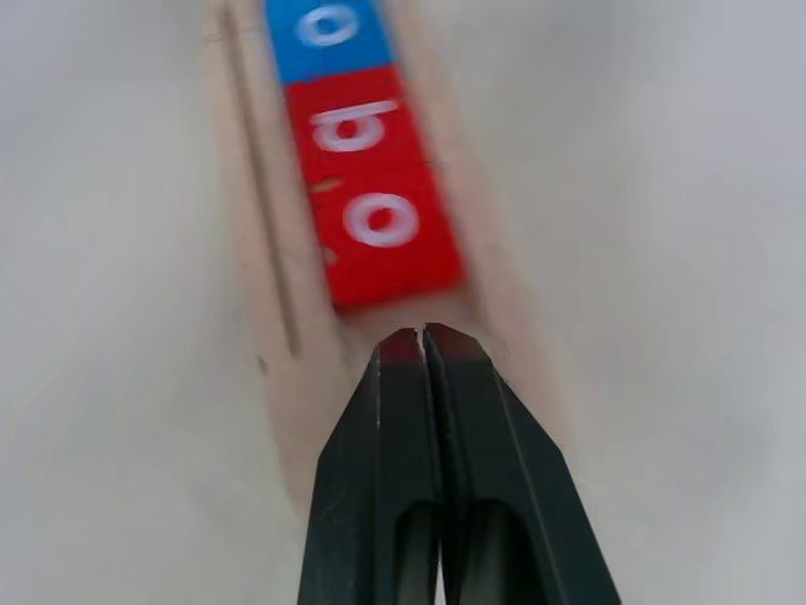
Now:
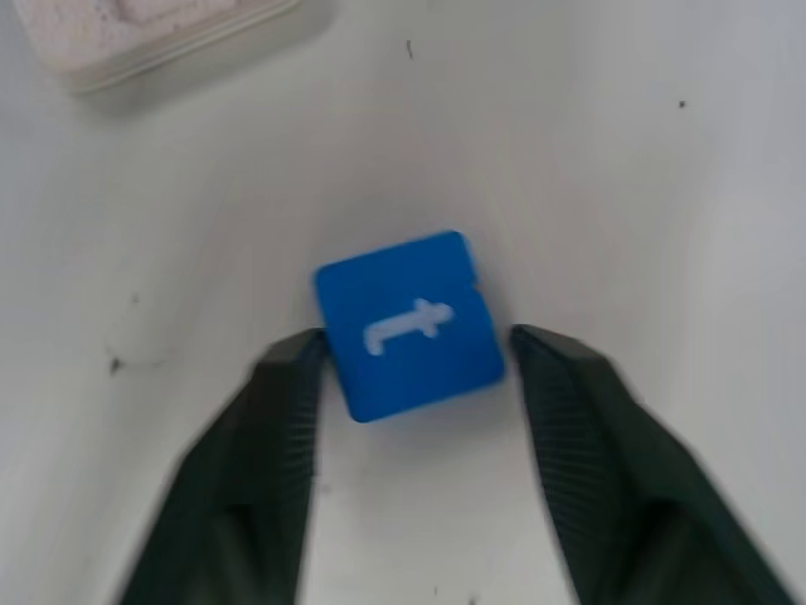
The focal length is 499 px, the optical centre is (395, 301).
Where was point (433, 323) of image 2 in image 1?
moved
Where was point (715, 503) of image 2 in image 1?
on the gripper
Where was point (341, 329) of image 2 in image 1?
moved
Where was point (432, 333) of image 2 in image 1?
moved
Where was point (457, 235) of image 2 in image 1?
moved
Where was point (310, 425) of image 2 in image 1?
on the gripper
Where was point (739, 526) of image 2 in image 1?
on the gripper
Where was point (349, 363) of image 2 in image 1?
moved
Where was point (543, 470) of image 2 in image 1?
on the gripper
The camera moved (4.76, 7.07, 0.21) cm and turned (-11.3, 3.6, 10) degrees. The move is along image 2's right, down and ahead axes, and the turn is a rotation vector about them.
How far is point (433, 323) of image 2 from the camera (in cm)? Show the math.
Match in image 1: it moved, so can't triangulate
Estimated depth ≈ 9.7 cm
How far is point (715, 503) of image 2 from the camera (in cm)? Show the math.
Match in image 1: it moves with the camera, so can't triangulate
Estimated depth ≈ 6.4 cm
